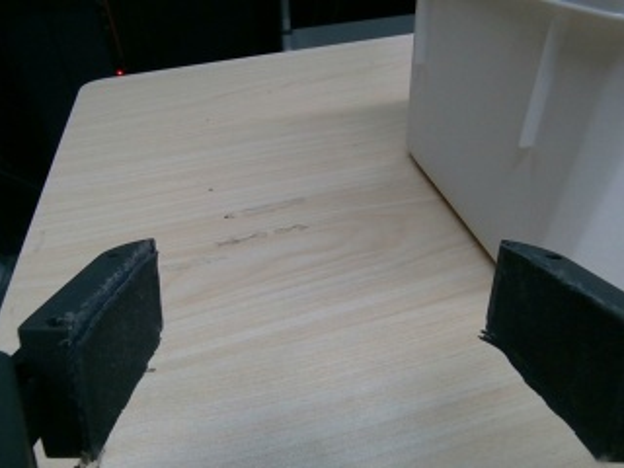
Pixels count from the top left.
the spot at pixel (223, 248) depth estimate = 239 millimetres
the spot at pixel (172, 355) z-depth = 186 millimetres
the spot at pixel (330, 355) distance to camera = 185 millimetres
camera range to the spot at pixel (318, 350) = 187 millimetres
